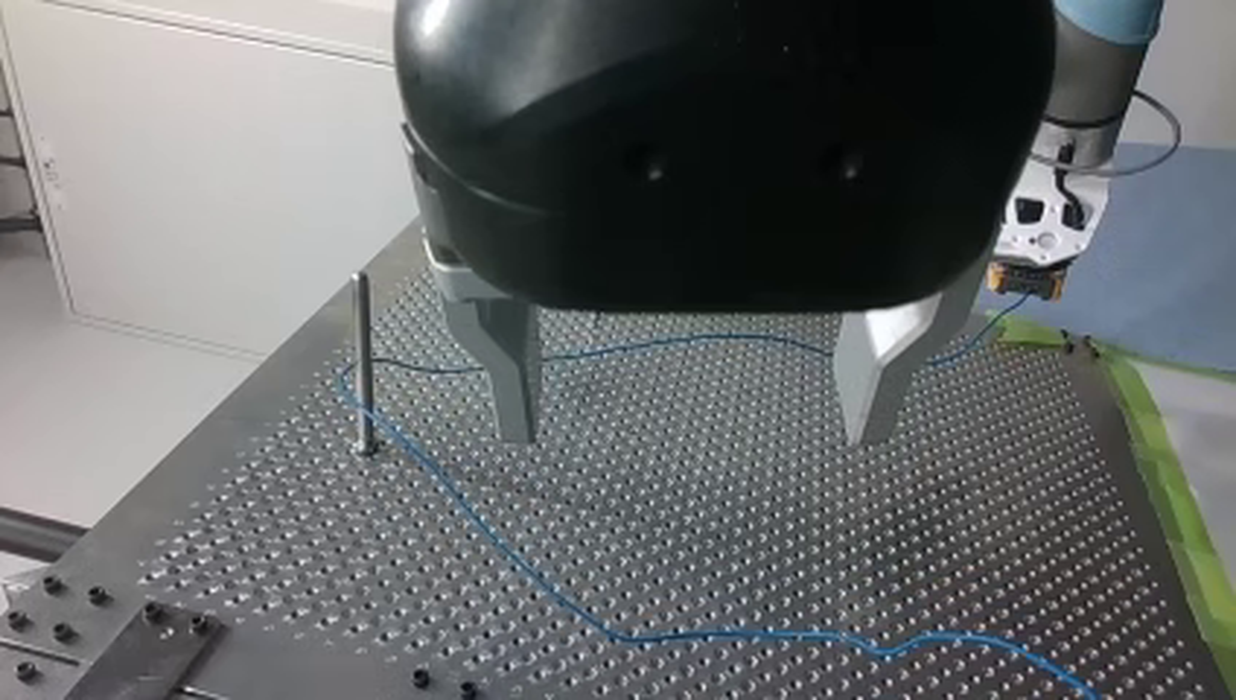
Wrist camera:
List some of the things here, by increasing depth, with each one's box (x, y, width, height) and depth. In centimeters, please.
1. silver metal rod: [0, 508, 87, 55]; 62.7 cm
2. silver metal rod: [353, 271, 23, 184]; 70.1 cm
3. green tape: [1102, 347, 134, 347]; 74.2 cm
4. green tape: [1000, 318, 64, 29]; 103.0 cm
5. white cabinet: [0, 0, 417, 353]; 169.6 cm

